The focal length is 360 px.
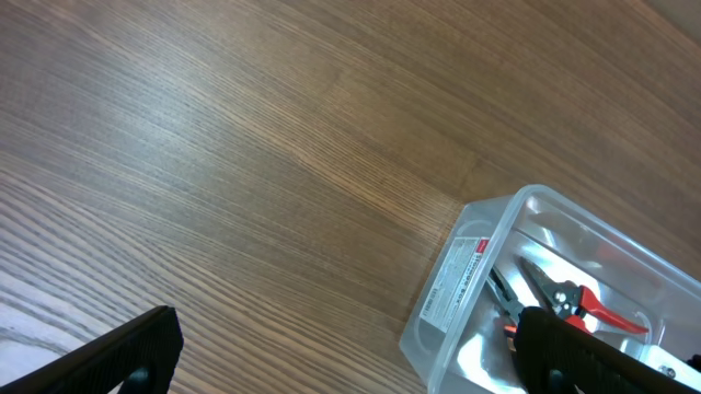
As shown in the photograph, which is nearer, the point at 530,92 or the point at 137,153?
the point at 137,153

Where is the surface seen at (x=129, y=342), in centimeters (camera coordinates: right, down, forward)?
(-4.6, 3.0, 7.4)

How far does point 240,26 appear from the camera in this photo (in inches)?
12.79

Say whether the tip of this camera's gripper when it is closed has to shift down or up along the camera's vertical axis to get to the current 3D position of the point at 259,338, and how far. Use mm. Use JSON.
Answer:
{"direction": "down", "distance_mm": 91}

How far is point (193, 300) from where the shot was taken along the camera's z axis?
30.4 centimetres

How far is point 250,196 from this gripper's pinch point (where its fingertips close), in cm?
24.2

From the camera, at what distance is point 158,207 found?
0.988 feet

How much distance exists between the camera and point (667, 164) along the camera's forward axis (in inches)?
16.61

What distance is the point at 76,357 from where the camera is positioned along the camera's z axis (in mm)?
65

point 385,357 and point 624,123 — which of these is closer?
point 385,357

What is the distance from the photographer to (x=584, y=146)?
1.304 feet

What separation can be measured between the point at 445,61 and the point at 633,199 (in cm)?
27.5

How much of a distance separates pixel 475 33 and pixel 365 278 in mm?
281

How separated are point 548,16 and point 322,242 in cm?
35.6

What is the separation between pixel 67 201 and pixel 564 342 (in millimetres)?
350

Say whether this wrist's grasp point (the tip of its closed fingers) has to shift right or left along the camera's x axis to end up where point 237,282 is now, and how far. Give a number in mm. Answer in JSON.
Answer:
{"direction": "left", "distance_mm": 99}

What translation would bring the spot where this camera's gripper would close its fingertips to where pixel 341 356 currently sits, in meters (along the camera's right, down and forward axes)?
(-0.008, 0.113, 0.233)

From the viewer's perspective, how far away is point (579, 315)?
0.369m

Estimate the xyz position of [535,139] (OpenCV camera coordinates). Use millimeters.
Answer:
(200, -64, 384)

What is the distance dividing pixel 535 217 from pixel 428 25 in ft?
0.745

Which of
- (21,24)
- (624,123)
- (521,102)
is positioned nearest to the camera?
(21,24)

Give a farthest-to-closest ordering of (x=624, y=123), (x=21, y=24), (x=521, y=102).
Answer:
(x=624, y=123) > (x=521, y=102) > (x=21, y=24)

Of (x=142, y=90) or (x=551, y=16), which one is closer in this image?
(x=142, y=90)

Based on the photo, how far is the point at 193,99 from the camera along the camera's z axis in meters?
0.312

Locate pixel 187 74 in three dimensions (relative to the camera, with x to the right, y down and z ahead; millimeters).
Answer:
(-144, -109, 312)

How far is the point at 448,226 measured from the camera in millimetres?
357

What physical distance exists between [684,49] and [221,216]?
575mm
